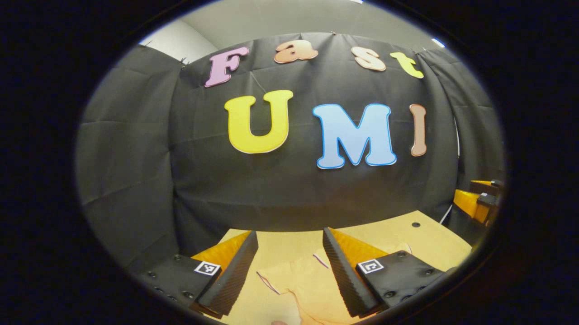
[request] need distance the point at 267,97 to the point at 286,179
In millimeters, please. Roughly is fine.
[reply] 490
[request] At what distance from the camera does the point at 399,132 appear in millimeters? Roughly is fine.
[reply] 600
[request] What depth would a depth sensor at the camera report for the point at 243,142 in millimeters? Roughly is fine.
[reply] 688
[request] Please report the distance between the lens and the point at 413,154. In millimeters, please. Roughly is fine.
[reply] 603
